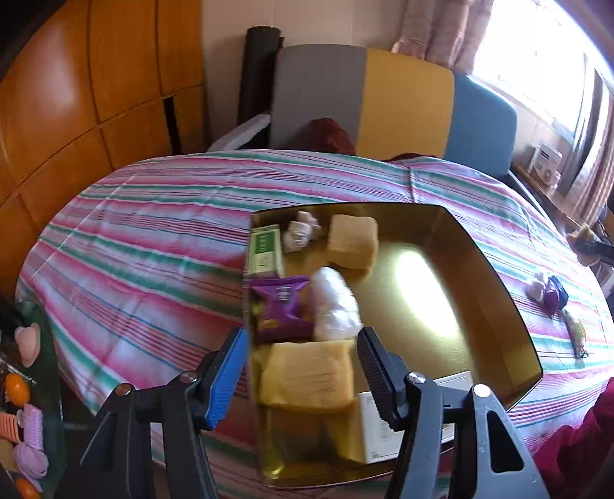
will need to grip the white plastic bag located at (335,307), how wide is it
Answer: About 4.0 centimetres.
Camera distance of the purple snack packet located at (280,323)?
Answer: About 20.2 centimetres.
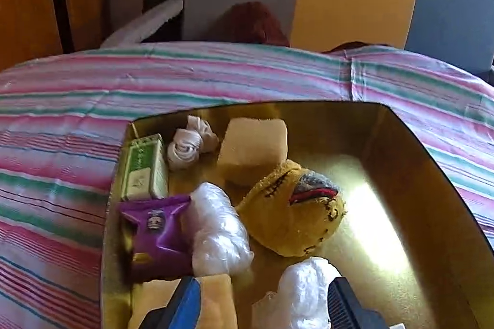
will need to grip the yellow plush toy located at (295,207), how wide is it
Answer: About 6.7 centimetres.
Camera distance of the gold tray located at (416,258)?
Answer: About 24.1 centimetres.
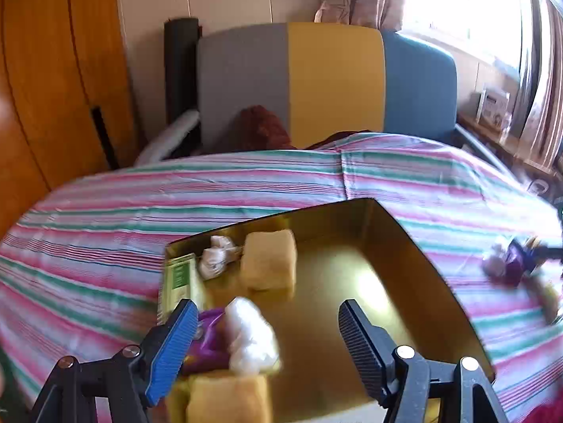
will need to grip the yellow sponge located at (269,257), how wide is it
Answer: About 5.7 centimetres.
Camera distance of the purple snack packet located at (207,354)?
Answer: About 19.8 centimetres.
